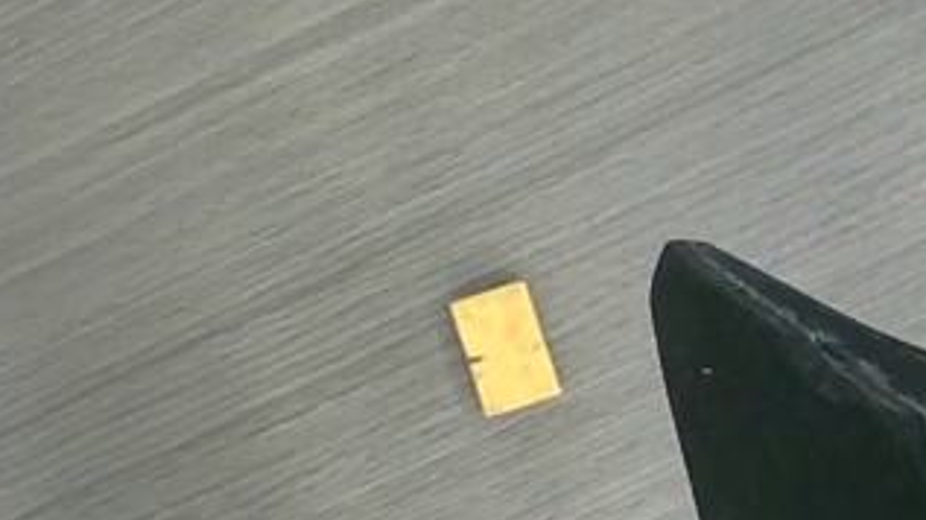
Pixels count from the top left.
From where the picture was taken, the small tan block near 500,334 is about 31 cm away.
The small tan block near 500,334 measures 2 cm across.
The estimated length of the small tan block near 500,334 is 3 cm.
